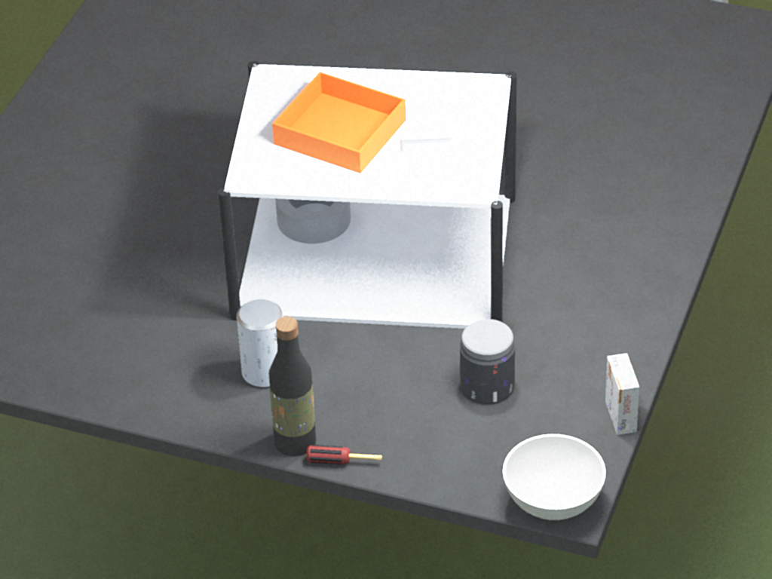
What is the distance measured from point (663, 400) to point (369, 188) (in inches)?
44.21

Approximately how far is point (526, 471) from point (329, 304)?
1.502 ft

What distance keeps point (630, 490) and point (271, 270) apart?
2.929 feet

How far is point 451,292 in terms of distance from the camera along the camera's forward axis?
149.76 inches

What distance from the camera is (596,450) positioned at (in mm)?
3566

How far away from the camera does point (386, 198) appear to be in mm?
3600

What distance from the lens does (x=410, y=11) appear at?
4341 mm

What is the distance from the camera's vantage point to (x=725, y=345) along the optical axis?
15.253ft

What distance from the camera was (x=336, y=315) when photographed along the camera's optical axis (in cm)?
377.3

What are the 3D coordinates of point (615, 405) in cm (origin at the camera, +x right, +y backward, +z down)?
(32.5, -356.6, 16.4)

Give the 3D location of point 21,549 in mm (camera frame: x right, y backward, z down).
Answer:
(-626, -4327, 447)

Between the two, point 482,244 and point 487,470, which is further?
point 482,244

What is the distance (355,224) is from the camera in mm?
3924

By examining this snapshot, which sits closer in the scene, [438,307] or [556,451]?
[556,451]

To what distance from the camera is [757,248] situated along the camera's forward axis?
4843mm

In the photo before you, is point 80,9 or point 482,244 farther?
point 80,9

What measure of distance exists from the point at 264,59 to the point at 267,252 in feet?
1.628
